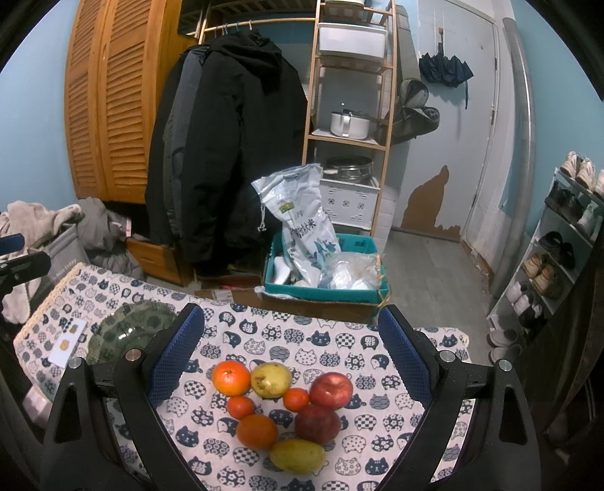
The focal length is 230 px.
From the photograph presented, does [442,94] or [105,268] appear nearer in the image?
[105,268]

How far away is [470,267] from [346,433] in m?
1.575

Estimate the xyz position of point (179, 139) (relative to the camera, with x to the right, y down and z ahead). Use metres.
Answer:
(-0.334, -0.312, 0.584)

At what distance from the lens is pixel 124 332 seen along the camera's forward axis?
1.366ft

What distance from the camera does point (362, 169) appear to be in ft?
2.811

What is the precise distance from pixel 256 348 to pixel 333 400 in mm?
189

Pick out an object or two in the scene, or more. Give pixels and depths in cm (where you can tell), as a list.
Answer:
- shoe rack (558,246)
- white card (68,342)
- yellow pear (270,379): 31.8 cm
- wooden shelf (350,141): 73.5 cm

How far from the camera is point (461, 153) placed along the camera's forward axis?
125.7cm

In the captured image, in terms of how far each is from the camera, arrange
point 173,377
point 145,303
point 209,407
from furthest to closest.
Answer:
point 145,303
point 209,407
point 173,377

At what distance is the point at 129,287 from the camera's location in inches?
20.18

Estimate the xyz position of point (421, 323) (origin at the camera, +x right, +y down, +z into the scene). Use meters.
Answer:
(0.622, 0.378, 0.946)

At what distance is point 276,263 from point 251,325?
0.288 m

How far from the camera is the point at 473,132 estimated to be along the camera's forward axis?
1147 millimetres

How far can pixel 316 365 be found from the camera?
1.350 feet

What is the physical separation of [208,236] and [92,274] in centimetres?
41.7

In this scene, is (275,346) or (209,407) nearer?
(209,407)

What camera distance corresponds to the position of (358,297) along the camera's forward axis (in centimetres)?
61.4

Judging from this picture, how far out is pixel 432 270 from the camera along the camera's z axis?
1.287 metres
